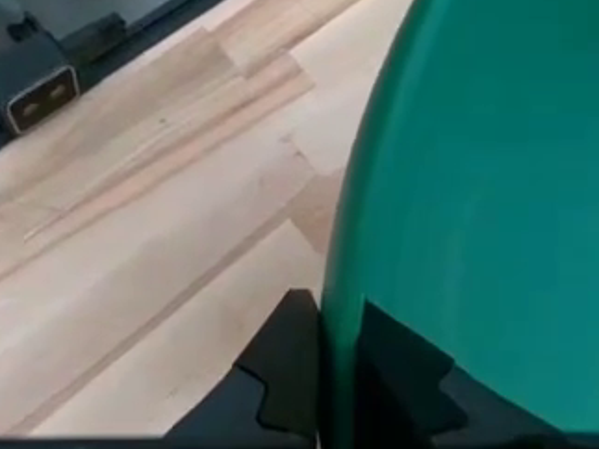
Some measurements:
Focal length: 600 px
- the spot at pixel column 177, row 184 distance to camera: 36.8 centimeters
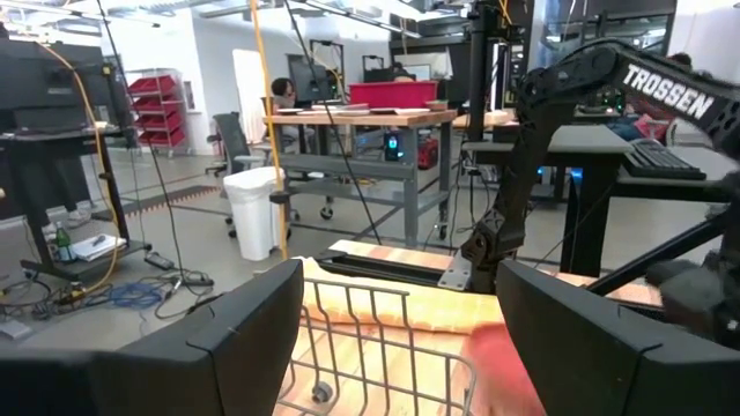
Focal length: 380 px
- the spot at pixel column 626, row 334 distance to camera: 6.3 centimeters
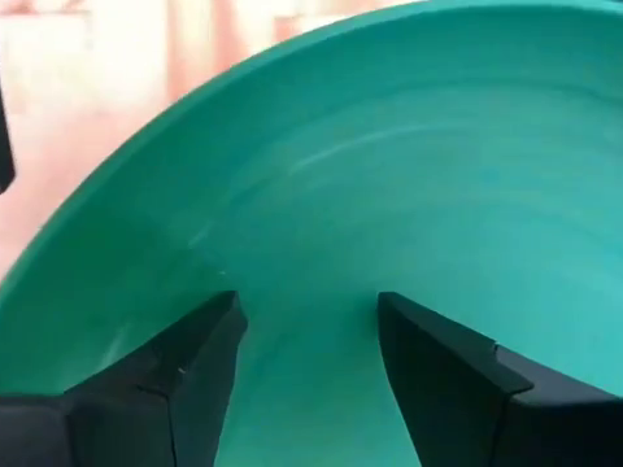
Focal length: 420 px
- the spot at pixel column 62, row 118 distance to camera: 10.1 centimeters
